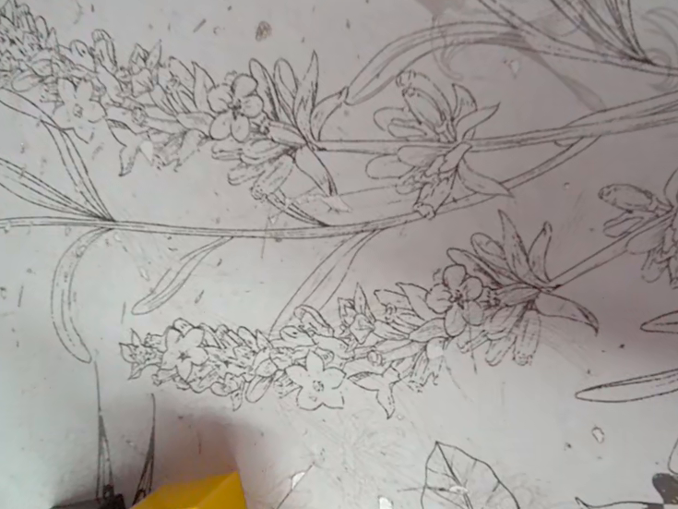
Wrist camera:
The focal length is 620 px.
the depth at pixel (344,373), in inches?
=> 8.6 in
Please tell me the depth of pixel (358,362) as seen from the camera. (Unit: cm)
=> 21.9 cm
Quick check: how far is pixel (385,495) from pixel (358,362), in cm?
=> 4.5 cm
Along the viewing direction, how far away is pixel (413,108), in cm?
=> 21.8 cm
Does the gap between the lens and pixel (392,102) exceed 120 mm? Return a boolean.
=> true
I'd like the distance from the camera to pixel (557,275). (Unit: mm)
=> 208 mm
